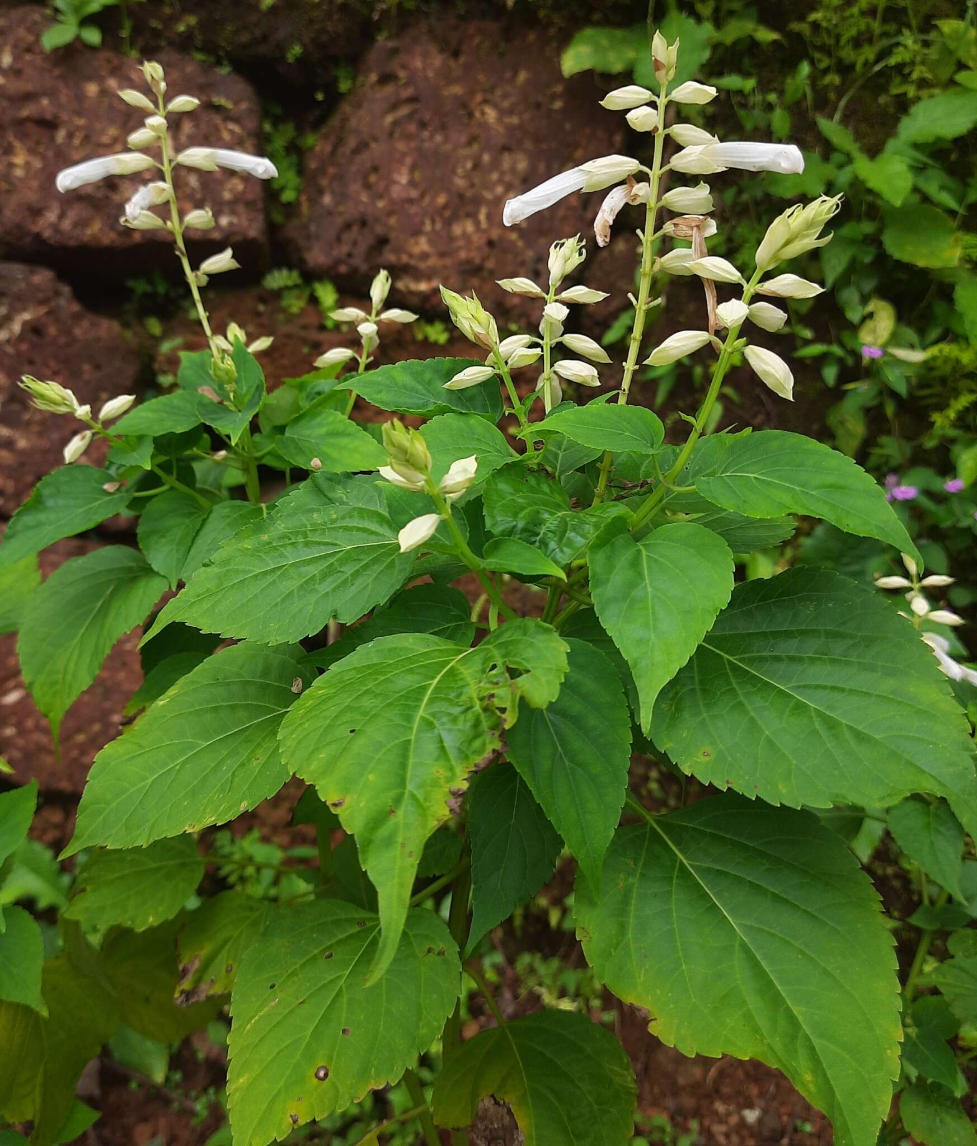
Camera-to-white flower bud at (789, 287) range?
A. 24.6 centimetres
B. 8.4 centimetres
C. 14.4 centimetres

A.

width check, the white flower tube at (227, 160) vs 2 centimetres: is it wider
A. No
B. Yes

A.

Which is nearer to the camera, would you say: the broad heart-shaped leaf at (410, 741) or the white flower tube at (227, 160)?
A. the white flower tube
B. the broad heart-shaped leaf

B.

Planning a pinch grasp on the white flower bud at (789, 287): how wide is it?

0.6 centimetres

Please, the length of the white flower bud at (789, 287)?

1.8 centimetres

